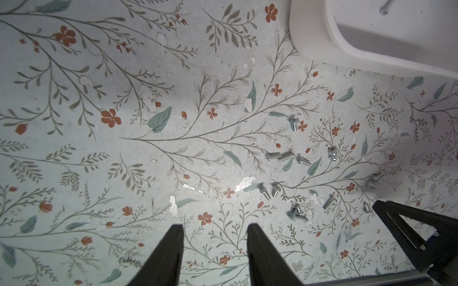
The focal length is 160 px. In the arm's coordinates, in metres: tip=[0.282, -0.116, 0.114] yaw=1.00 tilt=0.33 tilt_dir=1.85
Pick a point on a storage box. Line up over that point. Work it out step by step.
Storage box: at (317, 36)
Going straight down, the gripper lands at: (199, 164)
Offset right in the image ≈ 0.107 m
Offset up in the image ≈ 0.127 m
Image right, in the arm's axes = (cos(yaw), sin(yaw)) = (cos(1.00), sin(1.00)) = (0.540, 0.841)
Image up, in the arm's axes = (-sin(yaw), cos(yaw)) = (-0.841, 0.540)
Move = offset right · image right + offset up · image up = 0.107 · (0.540, 0.841) + 0.127 · (-0.841, 0.540) = (-0.049, 0.159) m
Target = tip + move = (0.282, -0.116) + (-0.049, 0.159) = (0.233, 0.043) m
Length of the move = √((-0.049)² + 0.159²) = 0.166 m
Lined up to begin with (within 0.02 m)? 0.166 ≥ 0.02, so no
